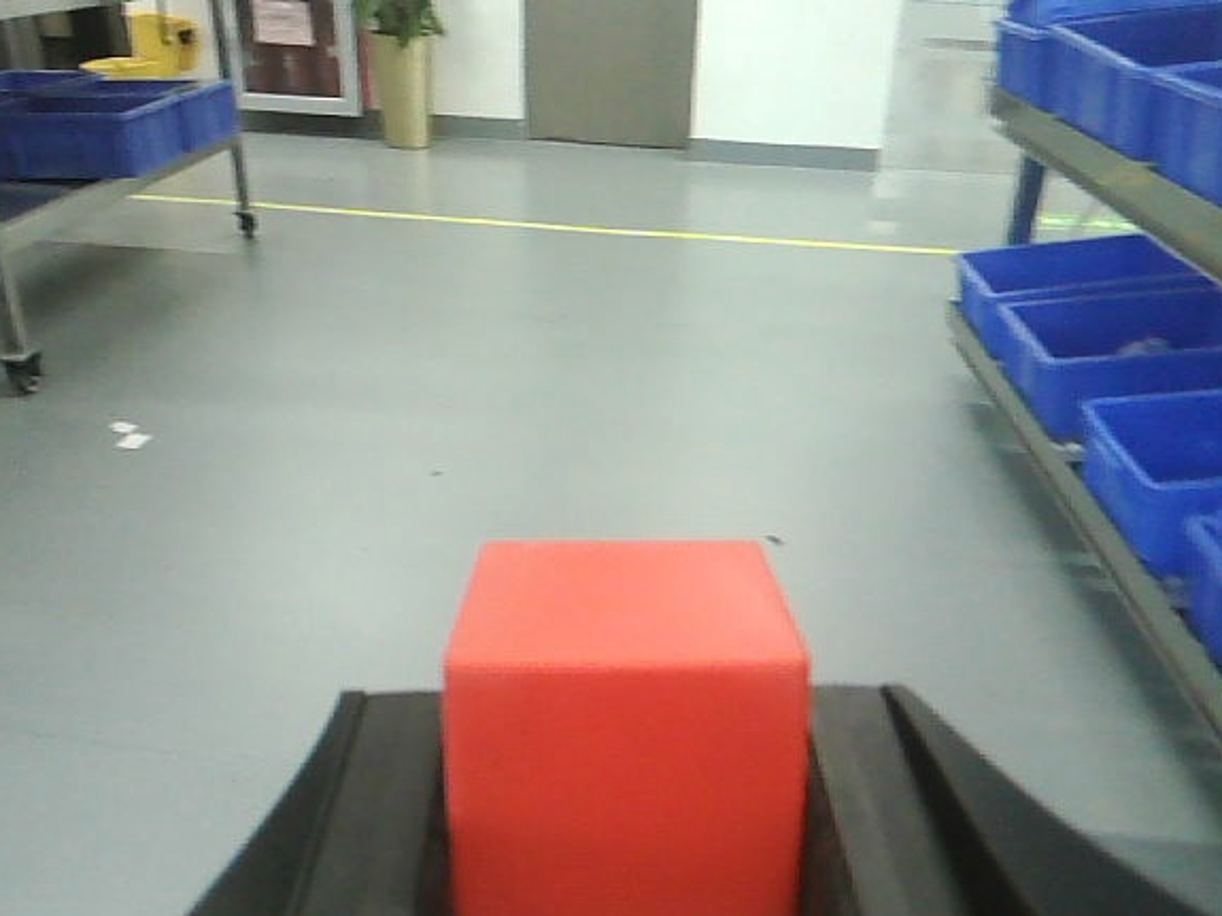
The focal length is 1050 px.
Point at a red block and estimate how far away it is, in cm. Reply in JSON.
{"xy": [625, 702], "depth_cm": 9.8}
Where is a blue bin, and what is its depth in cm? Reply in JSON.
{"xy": [1186, 426], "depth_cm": 174.5}
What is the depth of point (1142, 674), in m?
1.689
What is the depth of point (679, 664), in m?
0.098
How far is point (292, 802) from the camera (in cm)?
9.8
